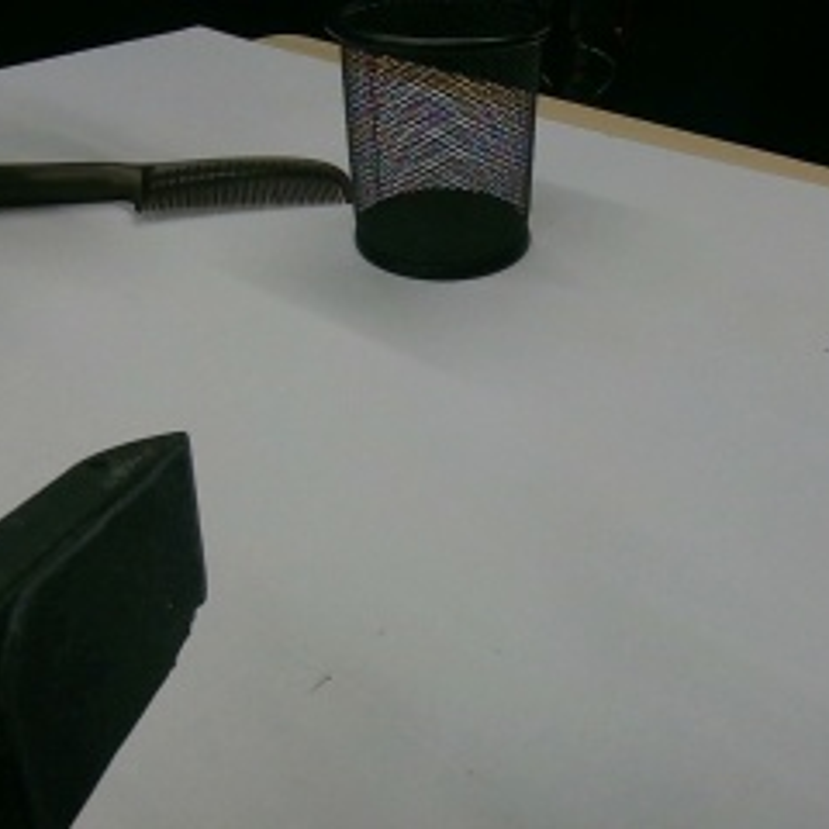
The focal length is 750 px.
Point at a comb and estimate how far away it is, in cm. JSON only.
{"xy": [264, 181], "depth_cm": 38.1}
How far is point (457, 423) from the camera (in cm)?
25.9
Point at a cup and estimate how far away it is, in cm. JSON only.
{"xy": [443, 56], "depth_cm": 26.8}
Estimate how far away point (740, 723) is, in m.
0.178
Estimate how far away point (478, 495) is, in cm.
23.3
